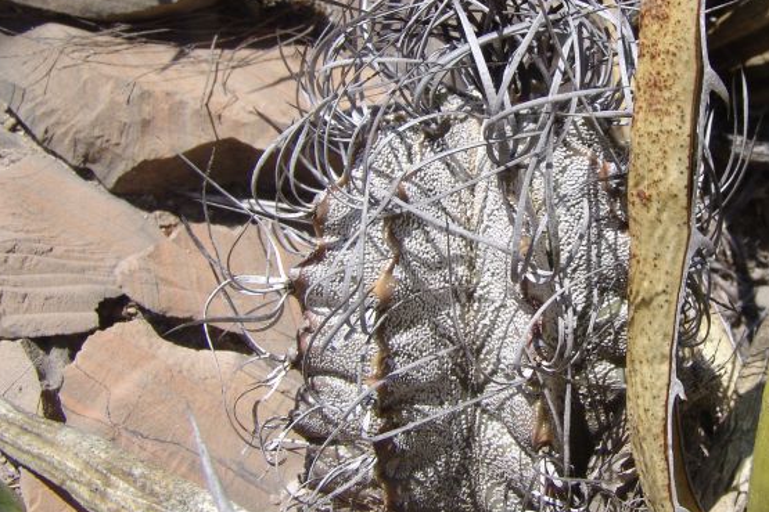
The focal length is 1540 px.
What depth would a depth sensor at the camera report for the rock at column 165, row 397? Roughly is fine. 42cm
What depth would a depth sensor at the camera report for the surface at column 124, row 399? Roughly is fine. 42cm
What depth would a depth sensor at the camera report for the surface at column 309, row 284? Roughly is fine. 38cm
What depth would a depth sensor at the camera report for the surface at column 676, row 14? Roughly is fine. 33cm
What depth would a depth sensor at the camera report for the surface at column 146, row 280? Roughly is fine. 44cm
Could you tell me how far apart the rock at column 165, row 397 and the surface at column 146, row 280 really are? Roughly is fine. 4cm
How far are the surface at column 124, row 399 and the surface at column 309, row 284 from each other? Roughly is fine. 7cm
